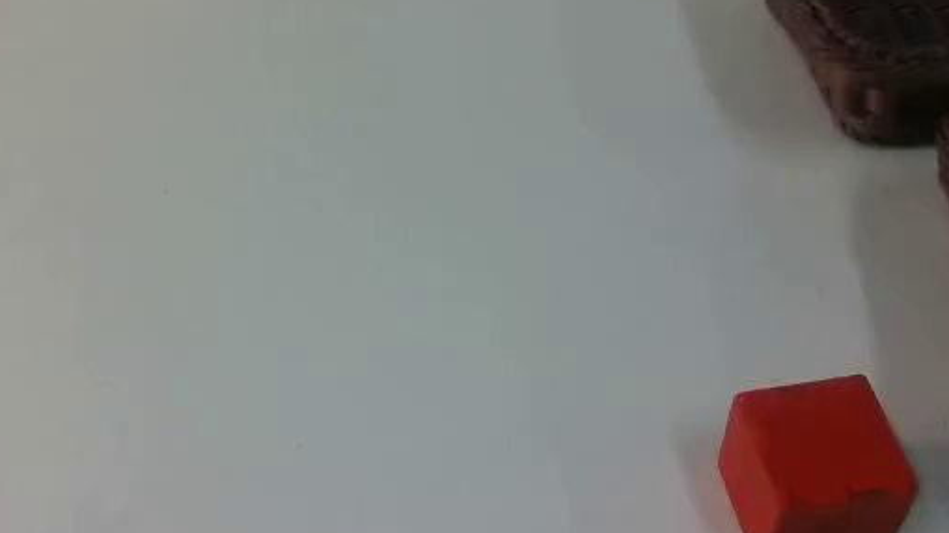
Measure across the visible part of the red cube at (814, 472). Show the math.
Real size ≈ 6.3 cm
Endpoints: (728, 486), (905, 458)
Size in the image = √((905 − 728)² + (486 − 458)²) = 179 px
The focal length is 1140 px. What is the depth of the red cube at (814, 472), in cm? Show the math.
Depth = focal length × real size / size in the image = 1140 × 6.3 / 179 = 40.1 cm
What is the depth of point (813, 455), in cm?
39.5
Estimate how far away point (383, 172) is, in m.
0.568
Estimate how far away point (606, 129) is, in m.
0.578
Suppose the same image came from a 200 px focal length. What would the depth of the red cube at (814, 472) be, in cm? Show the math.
Depth = focal length × real size / size in the image = 200 × 6.3 / 179 = 7.0 cm
